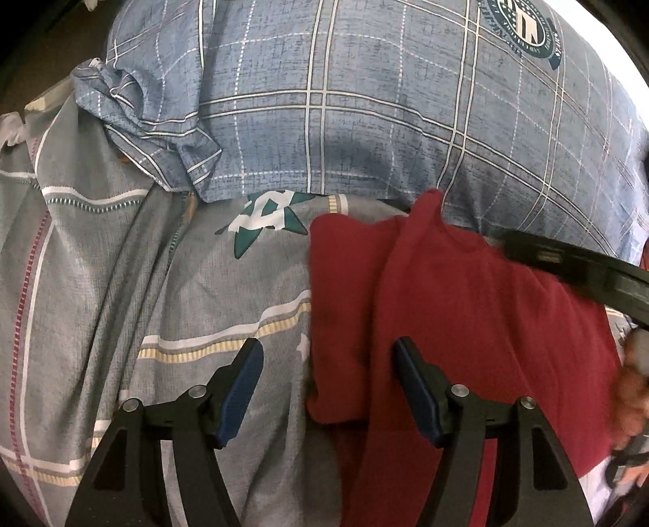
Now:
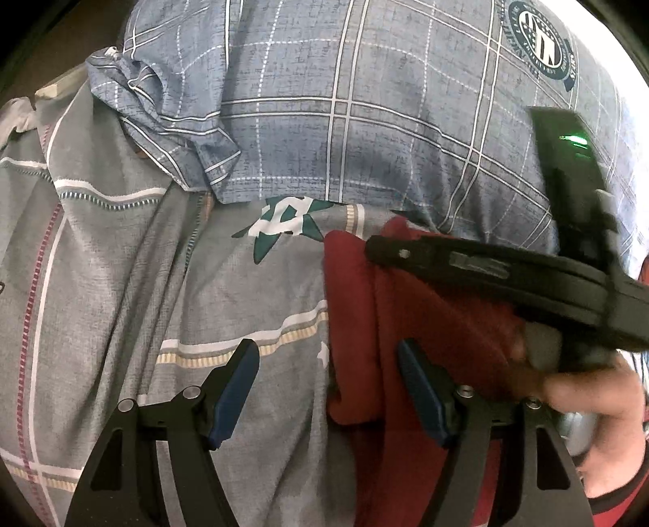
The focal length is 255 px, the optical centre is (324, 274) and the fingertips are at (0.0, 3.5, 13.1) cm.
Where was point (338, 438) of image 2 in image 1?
[320, 436]
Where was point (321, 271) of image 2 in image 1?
[302, 262]
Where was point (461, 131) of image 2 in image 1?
[443, 113]
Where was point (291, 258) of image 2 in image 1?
[272, 251]
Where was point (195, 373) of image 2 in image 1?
[175, 368]
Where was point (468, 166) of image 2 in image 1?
[453, 149]
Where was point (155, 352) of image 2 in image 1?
[136, 347]
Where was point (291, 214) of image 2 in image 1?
[271, 208]
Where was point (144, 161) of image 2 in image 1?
[127, 165]
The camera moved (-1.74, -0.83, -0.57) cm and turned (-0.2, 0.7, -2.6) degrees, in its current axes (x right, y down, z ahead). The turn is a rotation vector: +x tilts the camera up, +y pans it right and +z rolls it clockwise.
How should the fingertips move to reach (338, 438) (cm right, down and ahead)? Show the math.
Match in image 1: (320, 436)
Lens distortion: too large to triangulate
Depth ~ 12.0 cm
Right of the camera ~ 0.7 cm
Down from the camera ~ 9.1 cm
Offset = (right, down, depth) - fingertips = (0.7, 9.1, 12.0) - (0.0, 3.5, 13.1) = (0.7, 5.6, -1.1) cm
Would the fingertips close on that exact spot? no
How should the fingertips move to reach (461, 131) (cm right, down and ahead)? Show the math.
Match in image 1: (443, 113)
Lens distortion: too large to triangulate
Depth ~ 20.2 cm
Right of the camera ~ 13.9 cm
Down from the camera ~ -14.7 cm
Offset = (right, down, depth) - fingertips = (13.9, -14.7, 20.2) - (0.0, 3.5, 13.1) = (13.9, -18.2, 7.1) cm
Would the fingertips close on that exact spot? no
